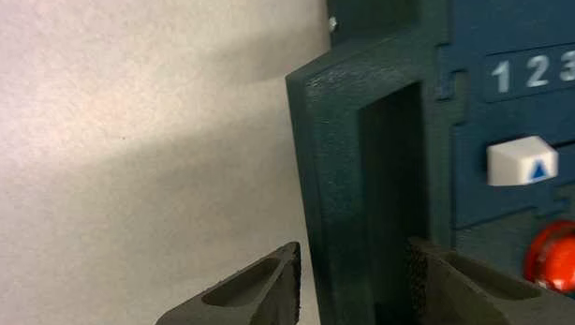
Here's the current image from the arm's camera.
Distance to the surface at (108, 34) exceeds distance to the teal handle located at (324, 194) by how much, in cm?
~5.5 centimetres
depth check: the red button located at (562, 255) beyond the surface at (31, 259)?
nope
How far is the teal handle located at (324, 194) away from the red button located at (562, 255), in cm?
~9.7 centimetres
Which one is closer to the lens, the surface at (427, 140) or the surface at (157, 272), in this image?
the surface at (427, 140)
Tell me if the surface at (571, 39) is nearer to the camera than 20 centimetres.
yep
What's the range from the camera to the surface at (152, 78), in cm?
~18.2 centimetres
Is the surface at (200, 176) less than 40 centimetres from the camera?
yep
